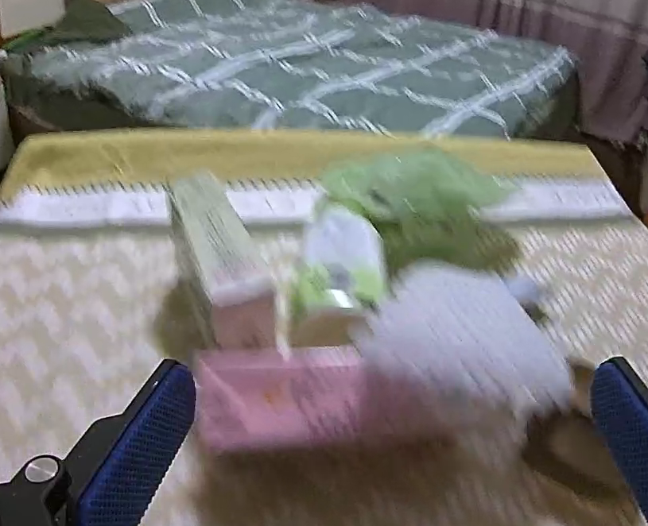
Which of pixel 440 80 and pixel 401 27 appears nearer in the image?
pixel 440 80

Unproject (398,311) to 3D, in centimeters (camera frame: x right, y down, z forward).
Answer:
(3.0, 2.0, 19.5)

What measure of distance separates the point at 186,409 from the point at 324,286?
0.140 m

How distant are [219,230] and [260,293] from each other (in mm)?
50

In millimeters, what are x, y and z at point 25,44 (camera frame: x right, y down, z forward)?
(-1281, -866, 1611)

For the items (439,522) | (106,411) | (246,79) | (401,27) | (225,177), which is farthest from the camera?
(401,27)

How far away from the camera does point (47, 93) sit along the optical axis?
1396mm

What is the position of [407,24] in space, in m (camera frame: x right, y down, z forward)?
(0.368, -1.112, 2.062)

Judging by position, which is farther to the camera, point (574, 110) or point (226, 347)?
point (574, 110)

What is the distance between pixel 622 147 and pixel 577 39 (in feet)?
2.419

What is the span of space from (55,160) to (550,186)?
499 millimetres

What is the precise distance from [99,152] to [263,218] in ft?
0.636

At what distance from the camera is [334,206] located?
12.91 inches

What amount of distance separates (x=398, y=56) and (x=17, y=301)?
4.870ft

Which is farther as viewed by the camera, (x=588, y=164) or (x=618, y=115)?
(x=618, y=115)

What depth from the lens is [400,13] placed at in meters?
3.033

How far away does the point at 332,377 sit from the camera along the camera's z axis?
7.89 inches

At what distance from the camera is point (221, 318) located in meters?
0.218

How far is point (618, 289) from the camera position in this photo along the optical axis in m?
0.337

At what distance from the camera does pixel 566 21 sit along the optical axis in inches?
96.47

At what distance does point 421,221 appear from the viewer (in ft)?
0.993

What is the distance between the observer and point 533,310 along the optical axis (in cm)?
31.8

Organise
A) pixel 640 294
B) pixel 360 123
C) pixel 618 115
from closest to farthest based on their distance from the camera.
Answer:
pixel 640 294 < pixel 360 123 < pixel 618 115
